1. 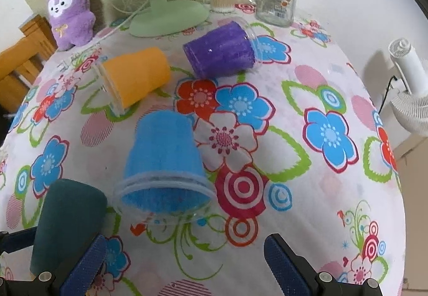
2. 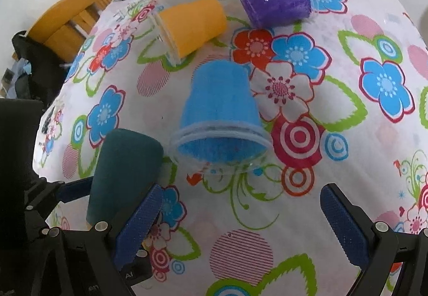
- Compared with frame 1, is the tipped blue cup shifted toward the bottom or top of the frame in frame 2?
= top
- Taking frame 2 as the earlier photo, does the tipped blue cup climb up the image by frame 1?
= no
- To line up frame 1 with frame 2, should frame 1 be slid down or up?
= up
